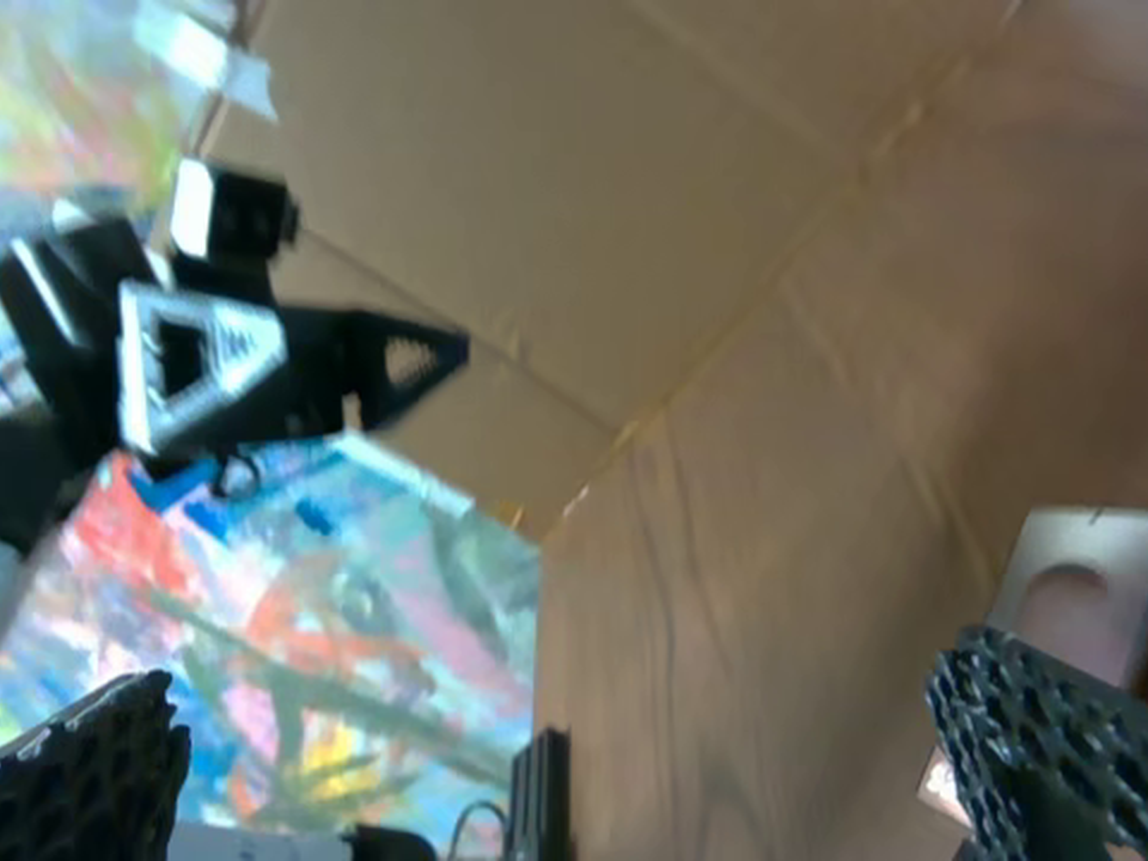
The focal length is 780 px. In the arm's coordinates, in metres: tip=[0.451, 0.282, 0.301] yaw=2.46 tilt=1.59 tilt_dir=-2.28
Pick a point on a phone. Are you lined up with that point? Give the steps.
Phone: at (1096, 587)
Spot straight below the gripper: below the image
Error right in the image ≈ 0.049 m
Error up in the image ≈ 0.228 m
Image right, in the arm's axes = (cos(yaw), sin(yaw)) = (cos(2.46), sin(2.46)) = (-0.777, 0.630)
Image up, in the arm's axes = (-sin(yaw), cos(yaw)) = (-0.630, -0.777)
Move = error right × image right + error up × image up = 0.049 × (-0.777, 0.630) + 0.228 × (-0.630, -0.777) = (-0.182, -0.146) m
New position = tip + move = (0.451, 0.282) + (-0.182, -0.146) = (0.269, 0.136) m
Length of the move = √((-0.182)² + (-0.146)²) = 0.233 m
Lined up (within 0.02 m)? 0.233 ≥ 0.02, so no
